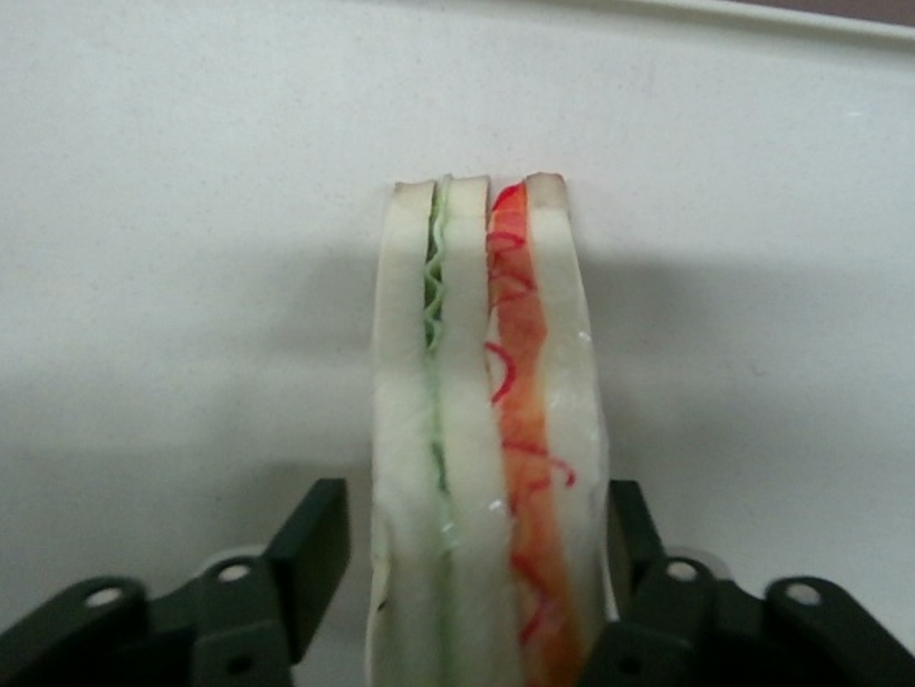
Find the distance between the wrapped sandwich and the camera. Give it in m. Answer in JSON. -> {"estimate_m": 0.130}
